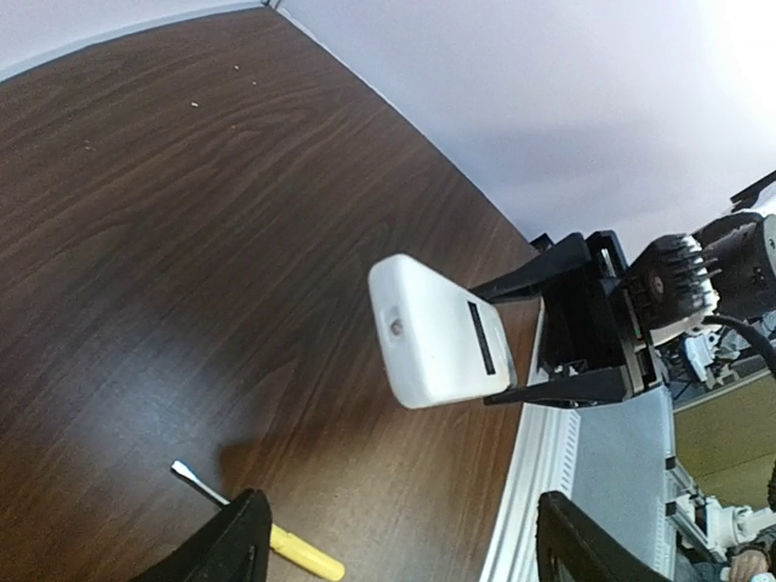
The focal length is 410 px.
In its own frame, the gripper should go toward the yellow-handled screwdriver at x=284, y=542 by 8 cm left and 17 cm down.
Measured along the approach axis, the fingertips are short of the yellow-handled screwdriver at x=284, y=542 by 9 cm.
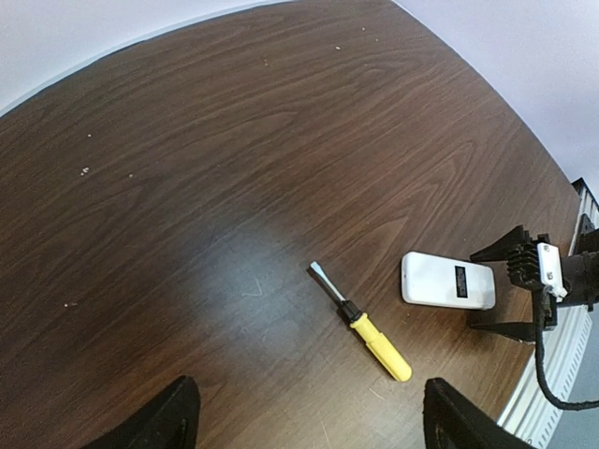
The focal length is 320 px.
Measured along the approach axis, the fingertips are short of the screwdriver at x=379, y=345 by 15 cm.
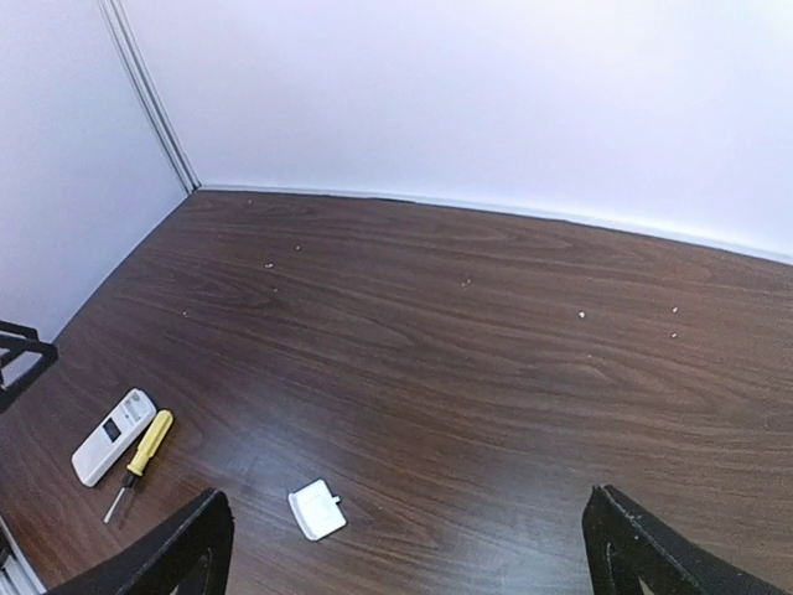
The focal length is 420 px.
Measured along the approach axis, the fingertips are short of the yellow-handled screwdriver at x=155, y=434 by 23 cm.
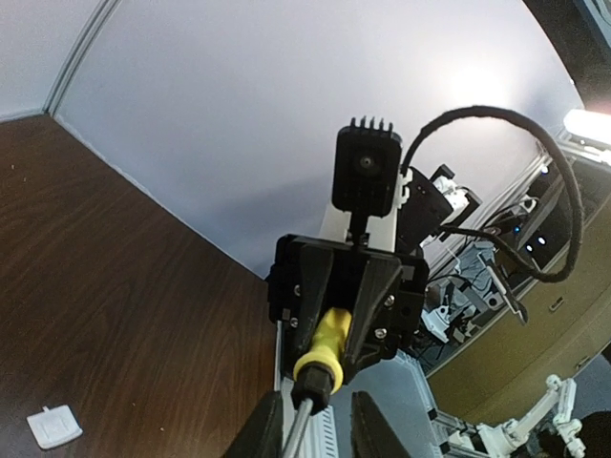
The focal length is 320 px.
Measured along the approach axis, the fingertips are short of the small white square lid at x=64, y=426 by 5 cm.
